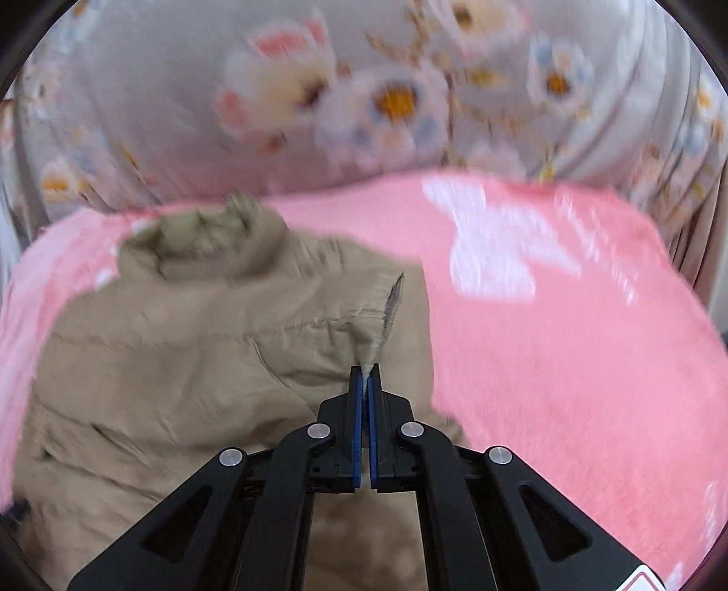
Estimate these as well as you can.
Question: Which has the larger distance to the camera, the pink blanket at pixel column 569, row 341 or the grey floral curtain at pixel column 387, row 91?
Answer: the grey floral curtain

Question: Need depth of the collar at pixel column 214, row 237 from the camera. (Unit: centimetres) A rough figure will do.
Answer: 32 cm

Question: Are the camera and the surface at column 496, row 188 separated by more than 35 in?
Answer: nope

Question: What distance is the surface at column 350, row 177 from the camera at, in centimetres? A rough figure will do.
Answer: 46 cm

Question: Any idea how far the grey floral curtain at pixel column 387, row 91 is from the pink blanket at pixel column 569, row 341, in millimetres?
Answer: 395 mm

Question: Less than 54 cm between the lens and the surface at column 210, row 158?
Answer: yep

